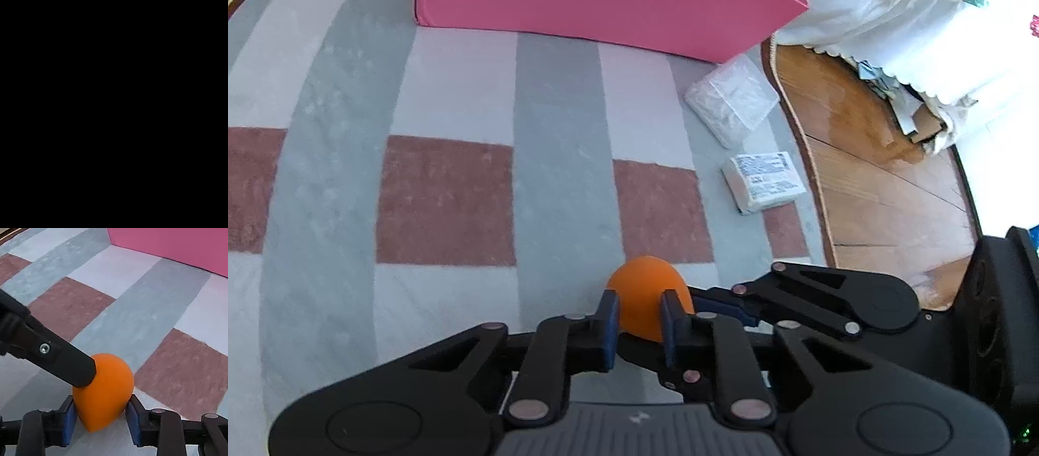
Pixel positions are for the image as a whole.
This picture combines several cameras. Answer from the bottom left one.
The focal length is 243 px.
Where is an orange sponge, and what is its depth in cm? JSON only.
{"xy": [105, 391], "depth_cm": 12.4}
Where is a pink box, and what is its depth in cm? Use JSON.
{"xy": [217, 231], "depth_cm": 20.5}
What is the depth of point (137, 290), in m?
0.249
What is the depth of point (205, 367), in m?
0.189
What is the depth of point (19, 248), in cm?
33.4
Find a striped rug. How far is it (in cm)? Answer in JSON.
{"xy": [168, 302], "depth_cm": 23.5}
